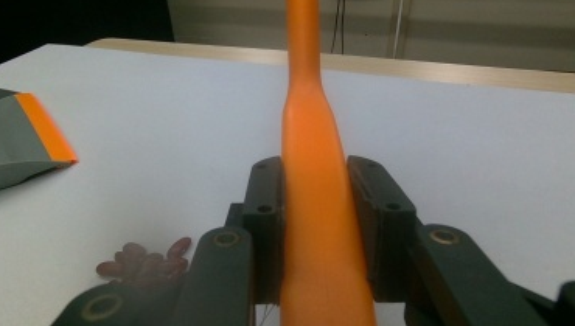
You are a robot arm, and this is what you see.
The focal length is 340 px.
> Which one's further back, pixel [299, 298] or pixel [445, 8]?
pixel [445, 8]
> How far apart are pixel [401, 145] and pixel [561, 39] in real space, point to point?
130.5 cm
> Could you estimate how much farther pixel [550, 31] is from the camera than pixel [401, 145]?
89.9 cm
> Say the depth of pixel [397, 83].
34.7 cm
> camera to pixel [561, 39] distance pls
116.2 cm
